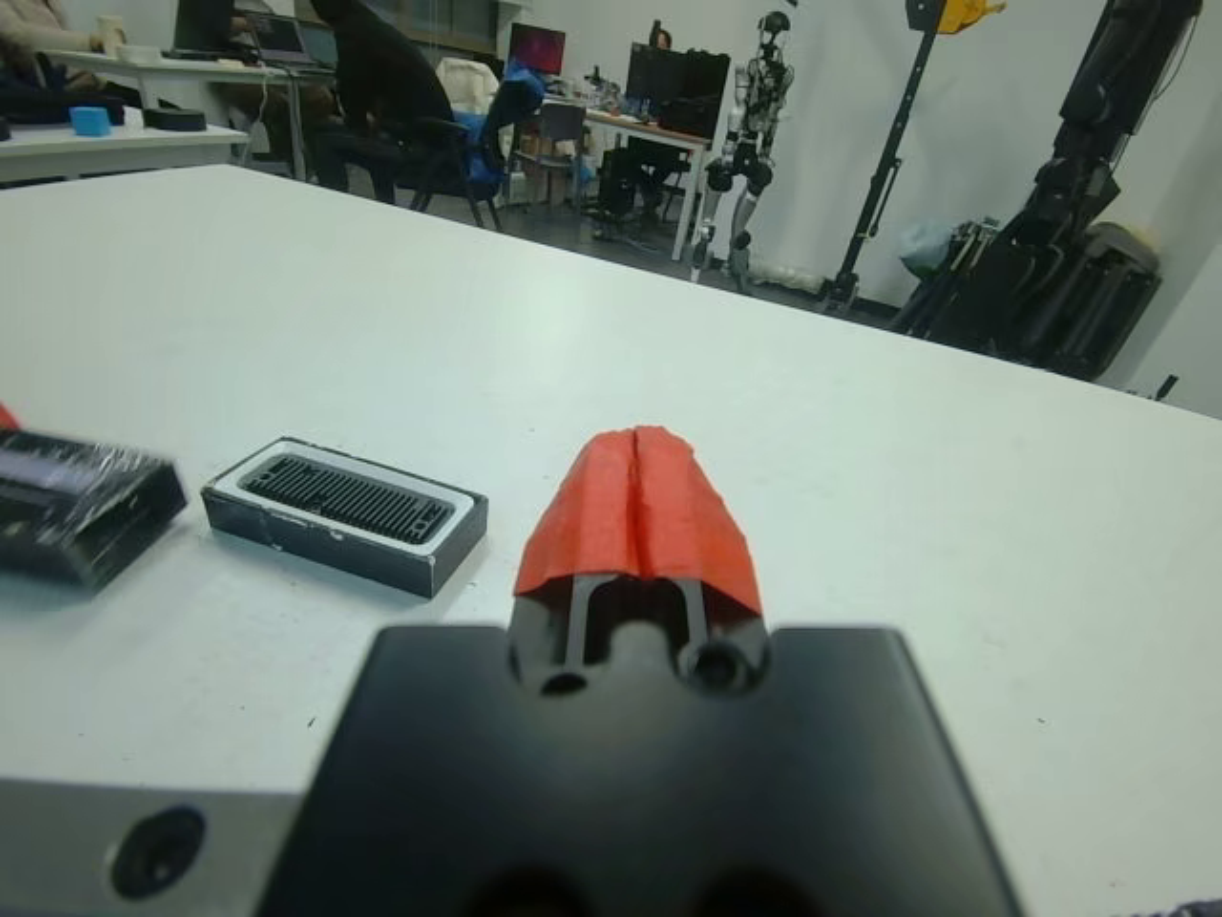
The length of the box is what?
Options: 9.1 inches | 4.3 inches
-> 4.3 inches
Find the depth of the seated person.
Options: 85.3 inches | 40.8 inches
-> 85.3 inches
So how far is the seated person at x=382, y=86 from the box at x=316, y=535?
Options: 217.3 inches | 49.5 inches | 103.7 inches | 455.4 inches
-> 103.7 inches
